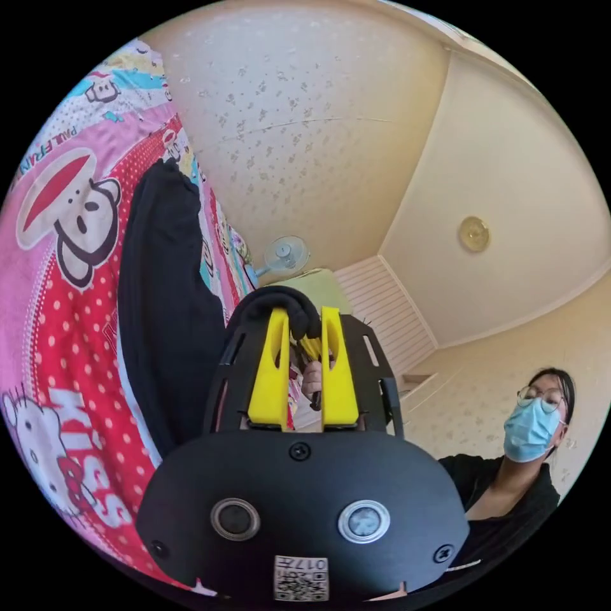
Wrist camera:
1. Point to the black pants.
(165, 305)
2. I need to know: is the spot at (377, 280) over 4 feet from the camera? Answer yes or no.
yes
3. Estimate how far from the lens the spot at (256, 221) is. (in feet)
approx. 4.9 feet
